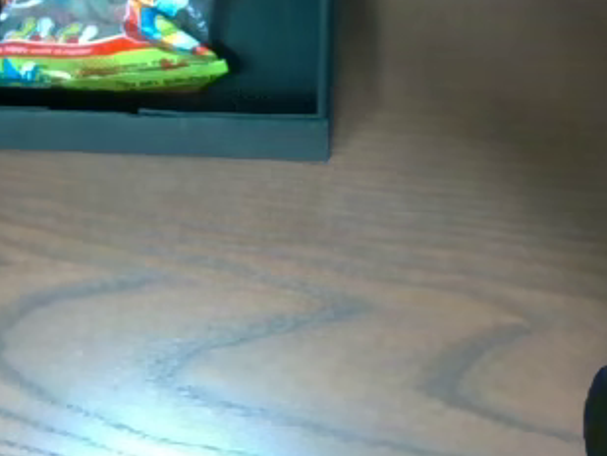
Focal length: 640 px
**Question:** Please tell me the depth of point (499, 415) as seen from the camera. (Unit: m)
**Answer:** 0.323 meters.

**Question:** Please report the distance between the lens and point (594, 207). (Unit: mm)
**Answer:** 333 millimeters.

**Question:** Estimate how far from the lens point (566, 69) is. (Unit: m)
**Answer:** 0.341 meters.

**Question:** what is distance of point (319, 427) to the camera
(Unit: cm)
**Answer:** 32.5 centimeters.

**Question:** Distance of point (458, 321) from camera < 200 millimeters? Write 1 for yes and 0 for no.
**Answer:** 0

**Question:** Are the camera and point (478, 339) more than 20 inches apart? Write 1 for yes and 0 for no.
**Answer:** 0

